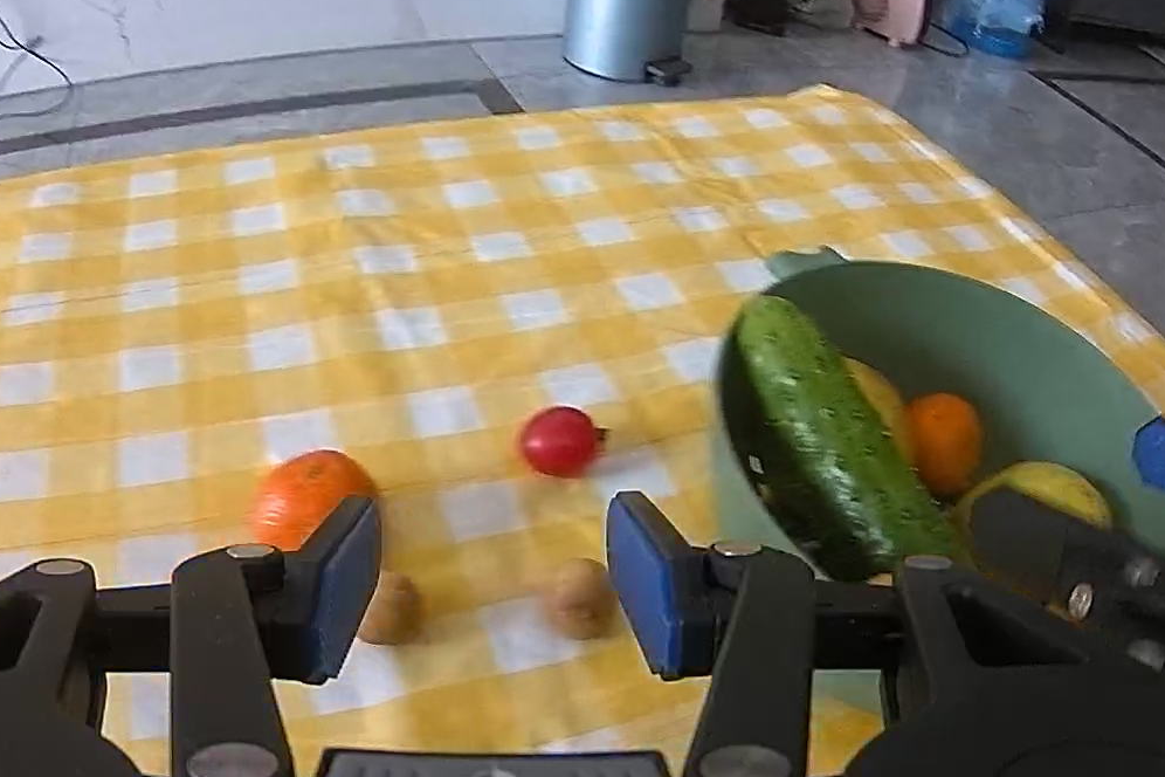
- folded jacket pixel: Not in the image.
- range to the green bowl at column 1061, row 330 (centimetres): 31
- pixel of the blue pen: No blue pen in this image.
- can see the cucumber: Yes.
